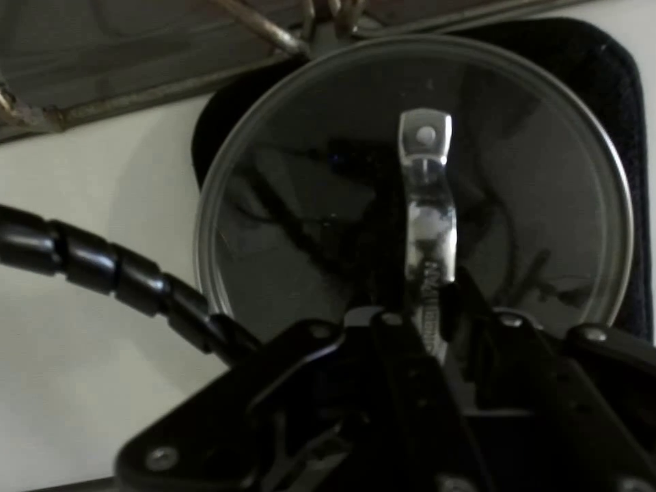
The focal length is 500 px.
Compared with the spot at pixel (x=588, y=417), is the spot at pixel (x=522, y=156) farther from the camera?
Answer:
yes
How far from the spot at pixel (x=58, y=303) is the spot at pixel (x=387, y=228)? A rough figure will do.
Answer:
Around 0.16 m.
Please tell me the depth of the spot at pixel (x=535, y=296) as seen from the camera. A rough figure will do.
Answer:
Its depth is about 0.20 m.
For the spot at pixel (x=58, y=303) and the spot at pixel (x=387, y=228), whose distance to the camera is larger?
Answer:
The more distant is the spot at pixel (x=58, y=303).
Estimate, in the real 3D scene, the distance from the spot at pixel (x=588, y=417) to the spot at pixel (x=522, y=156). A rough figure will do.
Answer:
About 0.12 m apart.
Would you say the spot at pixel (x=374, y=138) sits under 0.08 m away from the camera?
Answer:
no
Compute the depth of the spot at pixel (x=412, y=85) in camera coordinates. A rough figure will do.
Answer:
It's 0.18 m away.
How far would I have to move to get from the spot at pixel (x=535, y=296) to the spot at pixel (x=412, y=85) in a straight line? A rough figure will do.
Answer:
I get 0.09 m.
